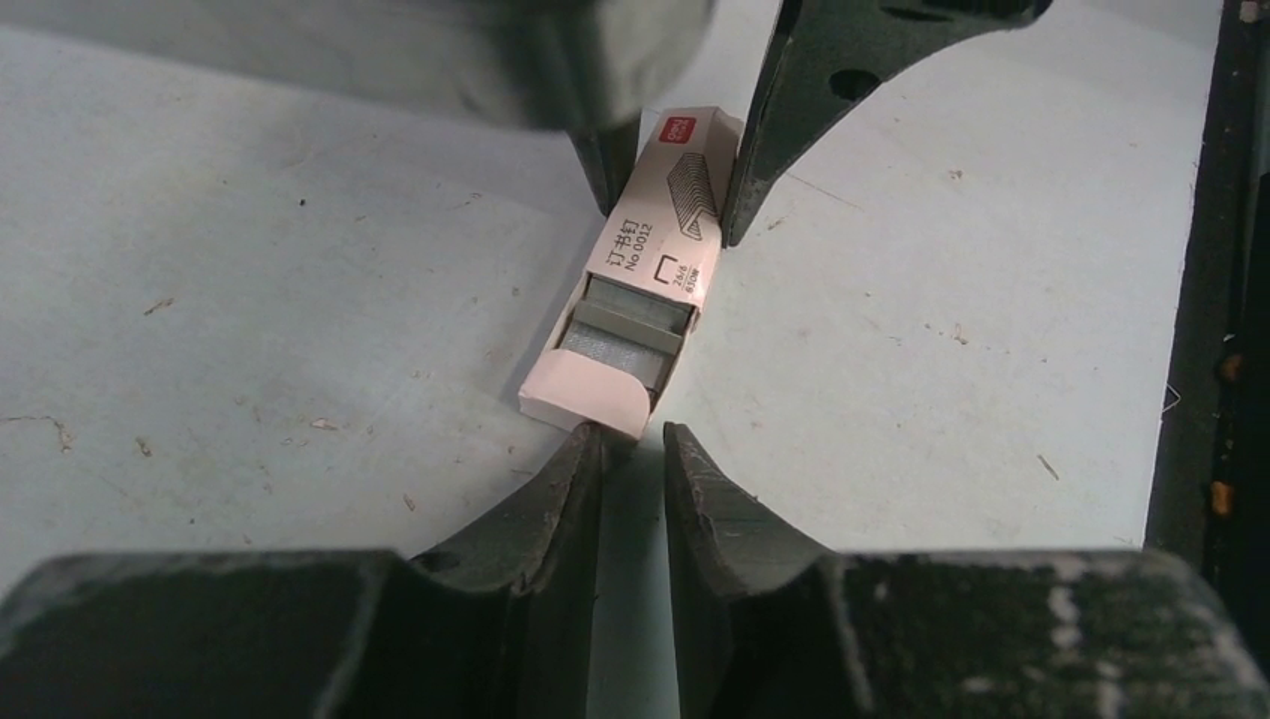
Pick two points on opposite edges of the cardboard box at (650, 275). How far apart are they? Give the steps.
Physical span ≈ 2.9 cm
Edges: (595, 247), (704, 303)
Span in the image = √((704 − 595)² + (303 − 247)²) = 123 px
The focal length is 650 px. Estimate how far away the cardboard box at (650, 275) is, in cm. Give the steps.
Distance = focal length × physical span ÷ span in the image = 650 × 2.9 ÷ 123 = 15.3 cm
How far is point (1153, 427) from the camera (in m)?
0.167
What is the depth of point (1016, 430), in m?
0.164
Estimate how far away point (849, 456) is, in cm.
15.8
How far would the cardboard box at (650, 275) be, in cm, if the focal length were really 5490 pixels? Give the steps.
Distance = focal length × physical span ÷ span in the image = 5490 × 2.9 ÷ 123 = 129.4 cm
